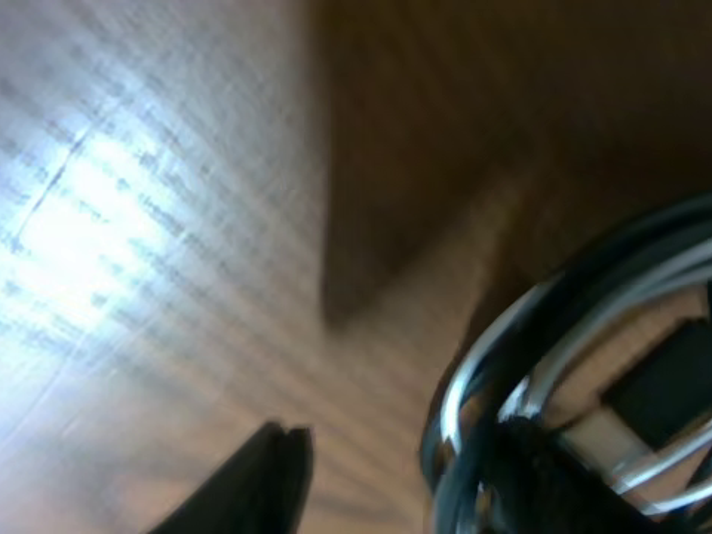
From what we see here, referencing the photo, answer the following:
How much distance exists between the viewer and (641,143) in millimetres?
92

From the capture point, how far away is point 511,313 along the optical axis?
4.50 inches

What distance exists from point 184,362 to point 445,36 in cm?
8.8

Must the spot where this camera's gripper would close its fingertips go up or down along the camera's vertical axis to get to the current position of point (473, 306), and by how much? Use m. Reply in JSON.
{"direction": "up", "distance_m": 0.025}

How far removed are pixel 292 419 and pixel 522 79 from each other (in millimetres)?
99

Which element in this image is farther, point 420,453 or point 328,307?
point 420,453

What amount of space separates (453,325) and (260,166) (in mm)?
59

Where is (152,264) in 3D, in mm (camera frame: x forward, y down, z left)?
(97, 0, 40)

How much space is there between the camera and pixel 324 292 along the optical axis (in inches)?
4.17

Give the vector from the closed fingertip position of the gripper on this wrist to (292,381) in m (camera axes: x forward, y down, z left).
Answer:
(0.026, -0.005, 0.020)

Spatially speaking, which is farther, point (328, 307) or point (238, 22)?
point (328, 307)

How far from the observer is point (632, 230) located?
0.100 m

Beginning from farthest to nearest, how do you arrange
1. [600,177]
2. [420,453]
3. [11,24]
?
[420,453] → [600,177] → [11,24]

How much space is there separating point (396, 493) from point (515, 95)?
12.8 centimetres

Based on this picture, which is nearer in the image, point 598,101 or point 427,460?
point 598,101

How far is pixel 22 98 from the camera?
3.05 inches

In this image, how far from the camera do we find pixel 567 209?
100 millimetres

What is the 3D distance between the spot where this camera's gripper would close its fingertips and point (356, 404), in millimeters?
34

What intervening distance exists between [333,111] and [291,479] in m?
0.067

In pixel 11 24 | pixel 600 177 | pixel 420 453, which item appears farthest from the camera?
pixel 420 453

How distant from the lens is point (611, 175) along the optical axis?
96mm

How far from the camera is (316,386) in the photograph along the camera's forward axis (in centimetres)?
12.3

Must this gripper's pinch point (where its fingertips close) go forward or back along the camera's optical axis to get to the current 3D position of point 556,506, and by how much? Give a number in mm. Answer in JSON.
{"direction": "back", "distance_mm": 37}

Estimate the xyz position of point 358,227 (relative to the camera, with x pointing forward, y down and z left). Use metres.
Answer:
(0.097, -0.008, -0.001)

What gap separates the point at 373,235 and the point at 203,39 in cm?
4.6

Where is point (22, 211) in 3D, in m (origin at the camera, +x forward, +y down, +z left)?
(0.088, -0.010, 0.059)

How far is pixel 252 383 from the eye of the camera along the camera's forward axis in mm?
120
